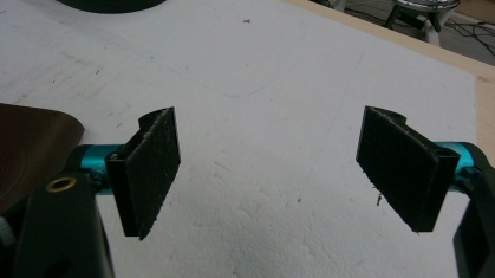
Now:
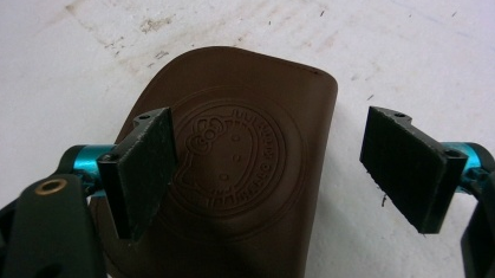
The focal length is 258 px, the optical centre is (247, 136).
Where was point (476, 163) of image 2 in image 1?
on the gripper
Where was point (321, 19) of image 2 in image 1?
[96, 76]
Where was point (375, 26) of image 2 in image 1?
[134, 78]
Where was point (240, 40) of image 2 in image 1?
[24, 96]
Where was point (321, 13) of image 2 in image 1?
[97, 72]
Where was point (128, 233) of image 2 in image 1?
on the gripper
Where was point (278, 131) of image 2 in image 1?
[11, 155]
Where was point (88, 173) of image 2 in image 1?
on the gripper
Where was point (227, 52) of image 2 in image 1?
out of view
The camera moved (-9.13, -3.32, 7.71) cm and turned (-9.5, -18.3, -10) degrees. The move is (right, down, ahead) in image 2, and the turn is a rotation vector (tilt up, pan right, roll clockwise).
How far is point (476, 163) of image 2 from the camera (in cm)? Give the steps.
Same point in image 1: it moves with the camera, so can't triangulate
Estimated depth ≈ 7.0 cm
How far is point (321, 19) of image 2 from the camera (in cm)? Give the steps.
Same point in image 1: (96, 76)
Lens distortion: small
Corrected for the turn = (96, 76) rotated by (9.5, 18.3, 10) degrees = (201, 21)
Disparity in x = 201 - 321 = -120 px
Pixels from centre = 201 - 247 = -46 px
Depth = (focal length × move right - pixels from centre × move ahead) / disparity = (258 × (-9.13) - (-46) × 7.71) / (-120) = (-2355.54 - (-354.66)) / (-120) = -2000.88 / (-120) = 16.7 cm
